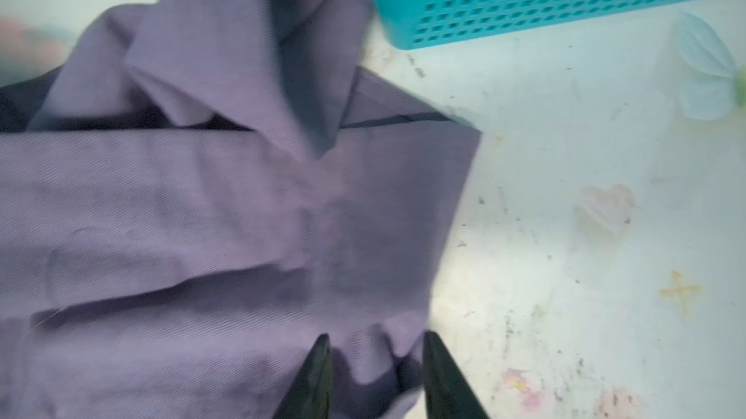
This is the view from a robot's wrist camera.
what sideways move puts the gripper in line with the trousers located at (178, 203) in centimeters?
10.3 cm left
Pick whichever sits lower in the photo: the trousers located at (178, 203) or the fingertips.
the fingertips
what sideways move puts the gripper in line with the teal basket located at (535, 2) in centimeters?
10.4 cm right
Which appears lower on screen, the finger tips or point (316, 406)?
point (316, 406)
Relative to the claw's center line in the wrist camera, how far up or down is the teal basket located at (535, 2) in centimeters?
9.9 cm up
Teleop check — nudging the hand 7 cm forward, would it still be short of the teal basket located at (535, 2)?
yes
